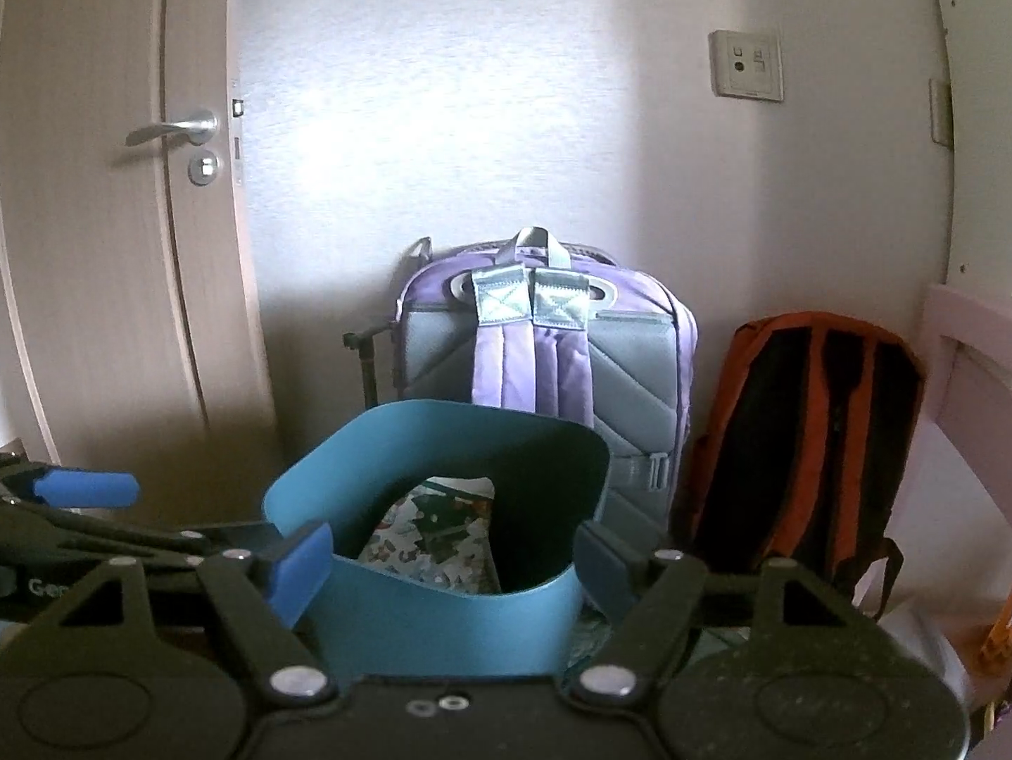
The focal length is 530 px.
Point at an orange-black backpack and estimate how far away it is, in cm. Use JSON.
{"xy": [797, 470], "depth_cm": 50.5}
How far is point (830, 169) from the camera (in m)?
0.456
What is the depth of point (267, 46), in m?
0.651
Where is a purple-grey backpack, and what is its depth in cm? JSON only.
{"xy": [538, 323], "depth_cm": 46.8}
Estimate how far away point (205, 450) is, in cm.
87.2
